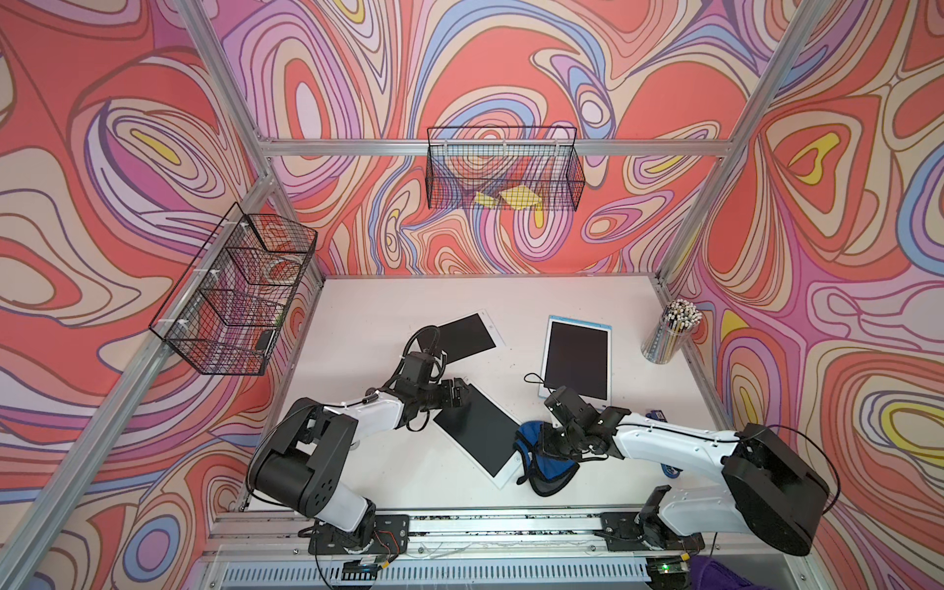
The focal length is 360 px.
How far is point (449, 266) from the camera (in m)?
1.248
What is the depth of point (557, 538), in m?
0.759
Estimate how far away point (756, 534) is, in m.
0.459
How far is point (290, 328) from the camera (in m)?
1.089
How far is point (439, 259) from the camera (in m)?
1.224
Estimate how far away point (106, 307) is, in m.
0.548
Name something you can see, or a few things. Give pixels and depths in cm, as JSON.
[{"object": "yellow sticky notes", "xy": [517, 196], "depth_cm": 92.3}]
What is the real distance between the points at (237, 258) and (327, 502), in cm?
59.0
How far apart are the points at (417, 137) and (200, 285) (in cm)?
59.2
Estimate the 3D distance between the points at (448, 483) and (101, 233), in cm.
77.3
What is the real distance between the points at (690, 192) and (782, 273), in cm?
37.5
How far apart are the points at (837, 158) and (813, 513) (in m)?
0.627
